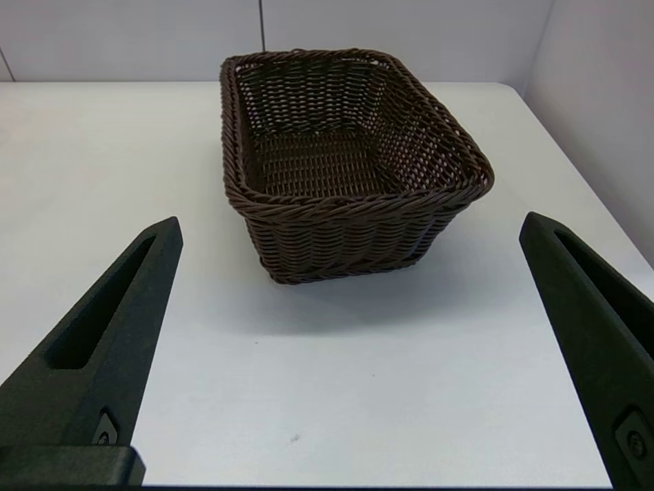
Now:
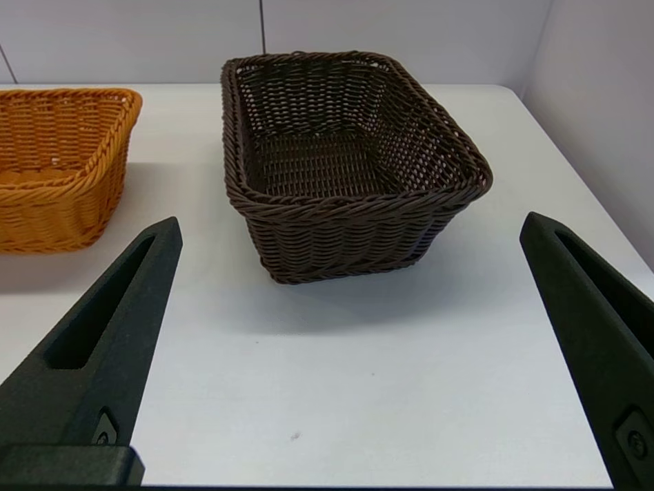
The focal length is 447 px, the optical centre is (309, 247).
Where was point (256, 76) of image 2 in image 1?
[256, 74]
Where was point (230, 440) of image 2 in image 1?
[229, 442]
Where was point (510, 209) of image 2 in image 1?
[511, 208]
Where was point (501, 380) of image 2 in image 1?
[502, 381]
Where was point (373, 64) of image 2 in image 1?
[373, 62]
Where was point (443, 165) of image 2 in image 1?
[444, 164]
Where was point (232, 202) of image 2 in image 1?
[231, 202]
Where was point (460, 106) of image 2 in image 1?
[461, 104]
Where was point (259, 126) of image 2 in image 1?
[258, 125]
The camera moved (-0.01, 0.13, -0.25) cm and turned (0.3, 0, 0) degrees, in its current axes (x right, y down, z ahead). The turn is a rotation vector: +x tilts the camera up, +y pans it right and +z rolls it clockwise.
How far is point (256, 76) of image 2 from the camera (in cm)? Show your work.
Same point in image 1: (256, 74)
Lens distortion: small
With the camera's turn undone = (256, 74) rotated by (-0.3, 0, 0) degrees = (256, 77)
Parallax in y = 77 - 76 = 1 px, too small to triangulate
Depth ≈ 49.0 cm
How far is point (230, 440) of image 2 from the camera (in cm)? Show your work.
Same point in image 1: (229, 442)
Lens distortion: small
With the camera's turn undone = (229, 442) rotated by (-0.3, 0, 0) degrees = (229, 445)
Parallax in y = 445 - 440 = 5 px, too small to triangulate
Depth ≈ 26.4 cm
